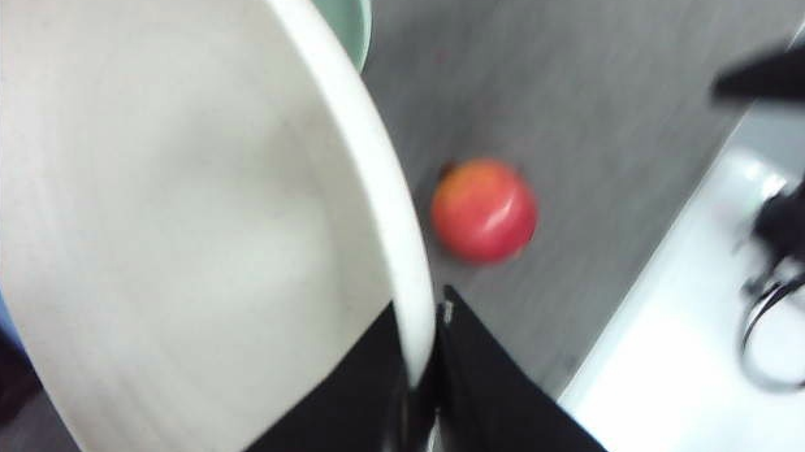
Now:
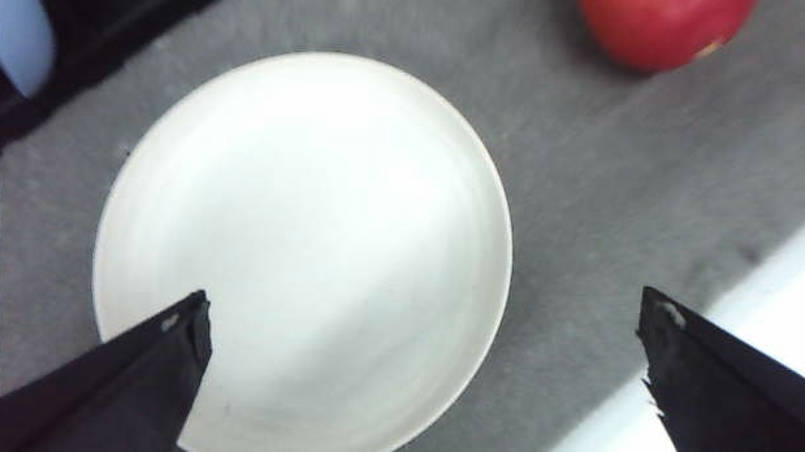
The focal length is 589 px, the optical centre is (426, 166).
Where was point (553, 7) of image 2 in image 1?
[418, 219]
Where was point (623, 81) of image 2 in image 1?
[472, 264]
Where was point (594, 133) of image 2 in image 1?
hidden
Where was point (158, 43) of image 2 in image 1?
hidden
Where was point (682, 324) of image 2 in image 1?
on the gripper
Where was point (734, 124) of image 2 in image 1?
[544, 281]
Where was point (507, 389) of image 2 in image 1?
out of view
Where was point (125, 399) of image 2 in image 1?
on the gripper
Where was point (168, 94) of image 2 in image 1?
hidden
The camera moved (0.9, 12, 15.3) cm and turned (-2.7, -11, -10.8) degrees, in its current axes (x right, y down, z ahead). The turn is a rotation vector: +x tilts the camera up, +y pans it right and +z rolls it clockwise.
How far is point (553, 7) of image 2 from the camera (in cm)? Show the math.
In image 1: (418, 219)
Lens distortion: small
Without the rotation = (418, 219) rotated by (2.7, 11, 10.8) degrees = (524, 200)
Parallax in y = 200 - 7 = 193 px
Pixels from centre = 200 - 166 = 34 px
Depth = (focal length * move down - pixels from centre * move ahead) / parallax = (589 * 12 - 34 * 15.3) / 193 = (7068 - 520.2) / 193 = 6547.8 / 193 = 33.9 cm
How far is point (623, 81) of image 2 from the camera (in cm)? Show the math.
In image 1: (472, 264)
Lens distortion: small
Without the rotation = (472, 264) rotated by (2.7, 11, 10.8) degrees = (570, 256)
Parallax in y = 256 - 81 = 175 px
Pixels from centre = 256 - 166 = 90 px
Depth = (focal length * move down - pixels from centre * move ahead) / parallax = (589 * 12 - 90 * 15.3) / 175 = (7068 - 1377) / 175 = 5691 / 175 = 32.5 cm
